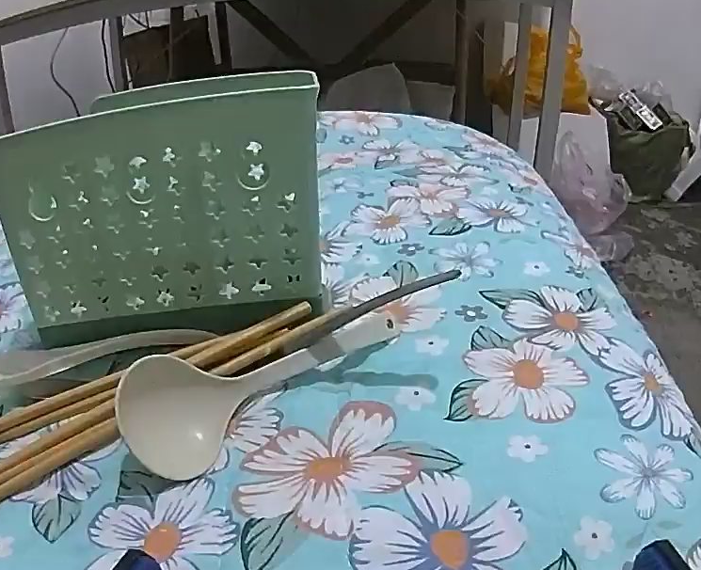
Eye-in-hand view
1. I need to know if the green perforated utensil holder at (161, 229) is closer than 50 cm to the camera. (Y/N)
Y.
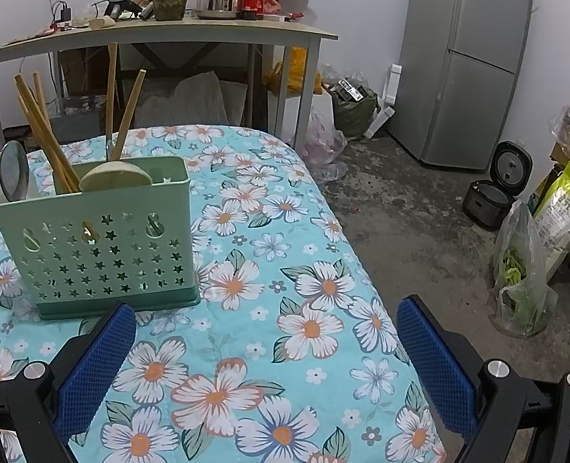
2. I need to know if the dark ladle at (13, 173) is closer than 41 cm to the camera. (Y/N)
Y.
